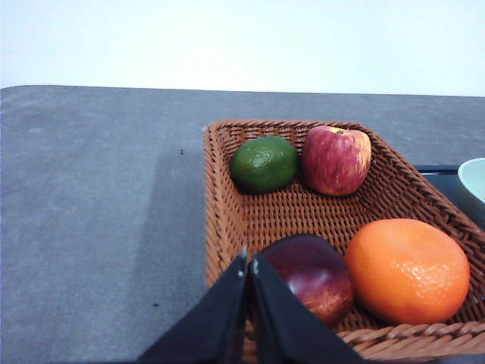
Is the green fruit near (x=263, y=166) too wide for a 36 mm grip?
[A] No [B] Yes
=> [B] Yes
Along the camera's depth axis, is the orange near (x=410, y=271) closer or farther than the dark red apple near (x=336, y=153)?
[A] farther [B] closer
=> [B] closer
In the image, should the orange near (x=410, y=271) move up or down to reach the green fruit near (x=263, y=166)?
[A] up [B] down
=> [A] up
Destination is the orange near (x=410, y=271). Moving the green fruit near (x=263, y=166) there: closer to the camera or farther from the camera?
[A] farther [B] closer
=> [B] closer
